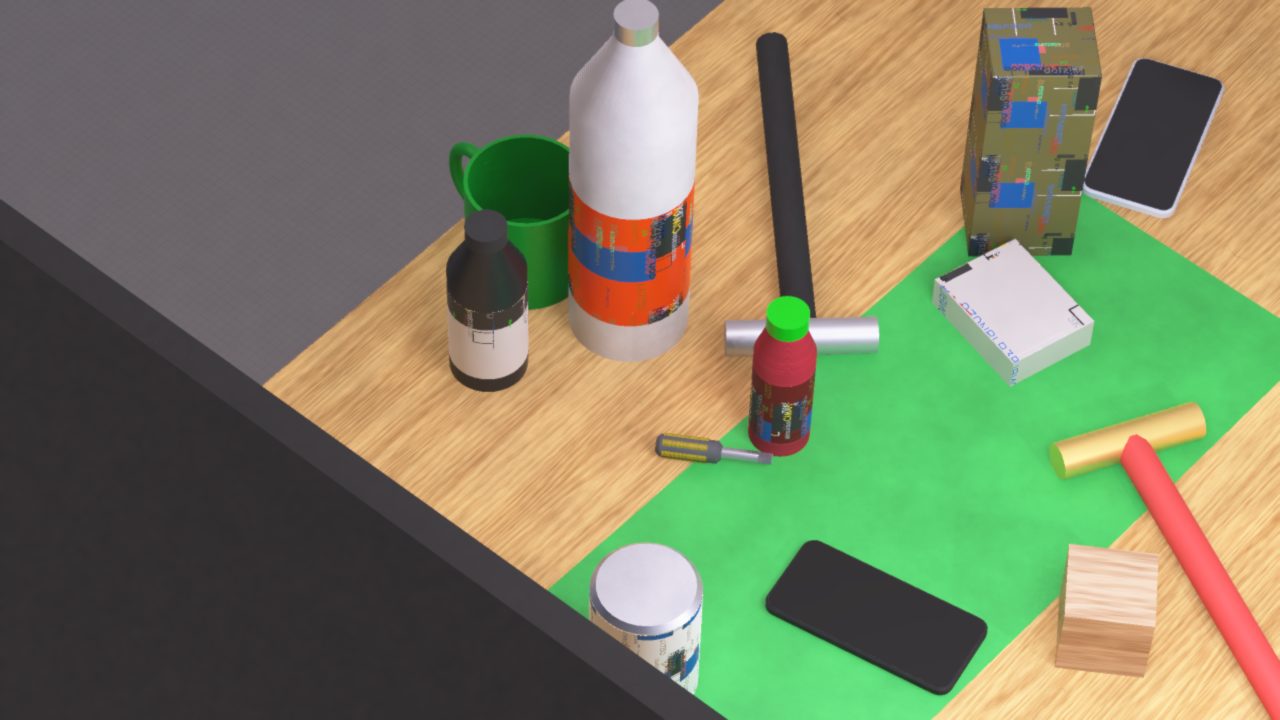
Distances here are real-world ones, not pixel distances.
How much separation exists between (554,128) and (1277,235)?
3.590ft

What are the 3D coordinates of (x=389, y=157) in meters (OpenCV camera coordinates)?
(-0.251, -0.203, 3.568)

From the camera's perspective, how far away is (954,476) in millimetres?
2520

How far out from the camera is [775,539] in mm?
2482

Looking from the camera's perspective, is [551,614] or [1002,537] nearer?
[551,614]

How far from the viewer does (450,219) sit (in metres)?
3.517

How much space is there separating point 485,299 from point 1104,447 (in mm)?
448

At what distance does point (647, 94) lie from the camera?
2.389m

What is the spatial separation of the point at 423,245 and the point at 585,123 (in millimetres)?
1100

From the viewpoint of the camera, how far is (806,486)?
2.512 meters

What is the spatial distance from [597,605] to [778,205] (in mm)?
455

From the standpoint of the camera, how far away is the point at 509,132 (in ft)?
11.788

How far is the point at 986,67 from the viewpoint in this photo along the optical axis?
253.4cm

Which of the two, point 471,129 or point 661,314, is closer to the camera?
point 661,314

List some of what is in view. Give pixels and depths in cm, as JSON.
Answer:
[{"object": "box", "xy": [1012, 312], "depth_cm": 258.0}, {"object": "phone", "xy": [1153, 138], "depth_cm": 272.0}]

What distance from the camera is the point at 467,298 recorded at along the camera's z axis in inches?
97.83

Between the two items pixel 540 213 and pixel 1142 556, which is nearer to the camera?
pixel 1142 556

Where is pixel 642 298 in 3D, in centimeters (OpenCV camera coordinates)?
(0.2, -4.4, 252.7)
